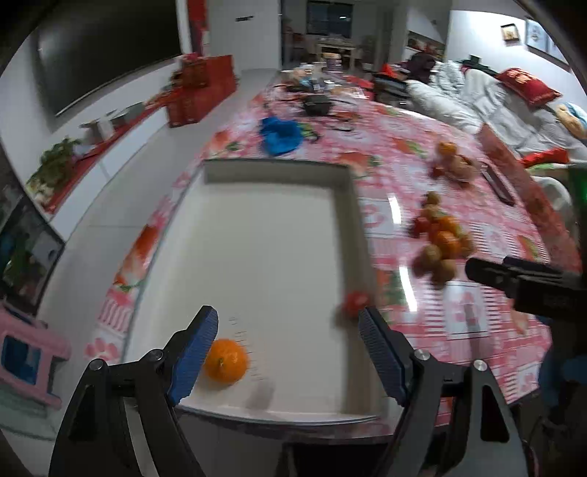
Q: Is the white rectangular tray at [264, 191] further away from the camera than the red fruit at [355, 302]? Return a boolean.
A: true
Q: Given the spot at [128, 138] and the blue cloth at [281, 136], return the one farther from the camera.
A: the spot at [128, 138]
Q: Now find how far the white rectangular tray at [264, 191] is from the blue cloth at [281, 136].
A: 15.8cm
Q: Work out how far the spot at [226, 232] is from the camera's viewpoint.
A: 25.4cm
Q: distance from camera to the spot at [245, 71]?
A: 335.8cm
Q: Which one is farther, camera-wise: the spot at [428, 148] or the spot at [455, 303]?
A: the spot at [428, 148]
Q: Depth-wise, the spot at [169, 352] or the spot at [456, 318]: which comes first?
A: the spot at [169, 352]
